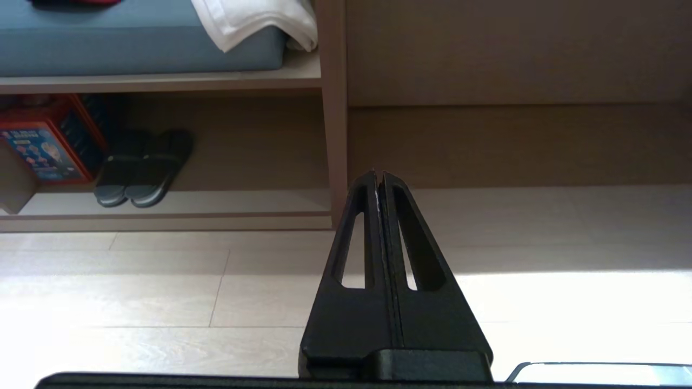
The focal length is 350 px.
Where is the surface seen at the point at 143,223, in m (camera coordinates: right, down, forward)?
(-0.518, 0.069, 0.886)

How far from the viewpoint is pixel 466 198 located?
0.966 meters

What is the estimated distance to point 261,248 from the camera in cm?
87.8

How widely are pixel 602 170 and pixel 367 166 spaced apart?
2.261 feet

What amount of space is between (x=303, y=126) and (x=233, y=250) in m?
0.425

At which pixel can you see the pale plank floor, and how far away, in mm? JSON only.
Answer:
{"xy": [162, 292], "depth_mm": 803}

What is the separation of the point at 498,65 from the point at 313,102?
60.8 centimetres

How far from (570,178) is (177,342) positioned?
1096 millimetres

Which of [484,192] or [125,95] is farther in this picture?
[125,95]

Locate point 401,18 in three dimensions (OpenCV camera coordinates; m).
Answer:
(0.158, -0.521, 1.024)

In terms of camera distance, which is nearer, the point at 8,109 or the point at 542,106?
the point at 8,109

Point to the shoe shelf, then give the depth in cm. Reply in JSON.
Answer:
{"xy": [216, 202], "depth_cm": 88.0}

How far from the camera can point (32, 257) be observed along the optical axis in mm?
869

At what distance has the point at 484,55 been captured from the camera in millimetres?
1102

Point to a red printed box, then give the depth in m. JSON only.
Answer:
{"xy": [40, 146], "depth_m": 0.837}

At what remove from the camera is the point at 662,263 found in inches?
32.39

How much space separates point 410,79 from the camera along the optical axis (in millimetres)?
1168

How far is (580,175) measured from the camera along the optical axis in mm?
1011

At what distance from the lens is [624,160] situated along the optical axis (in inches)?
41.10

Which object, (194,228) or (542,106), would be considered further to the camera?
(542,106)
